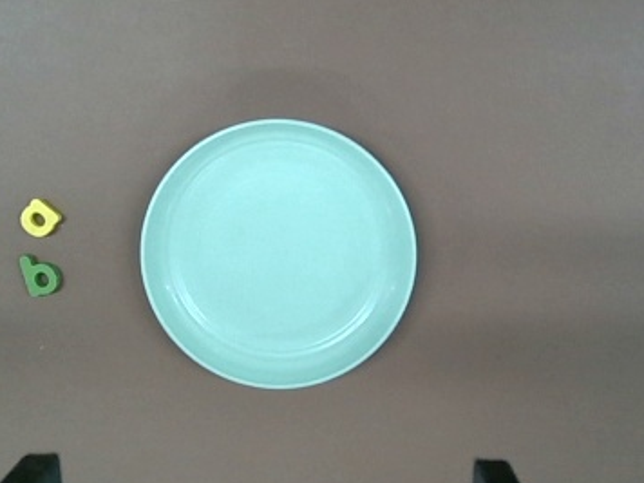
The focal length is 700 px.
Has the surface at 462,241 got more than 290 millimeters of space between it and the camera?
Yes
Looking at this photo, what's the depth of the surface at 630,395?
552 millimeters
Need depth of the surface at 0,136 from the camera.
515 millimeters
From where this photo was taken, how far away is the surface at 295,142?
503 millimeters
Tell me the distance from the viewpoint to the surface at 62,205.
525 millimeters
Checking: how far is the surface at 181,331 from my camera right now?
524 millimeters
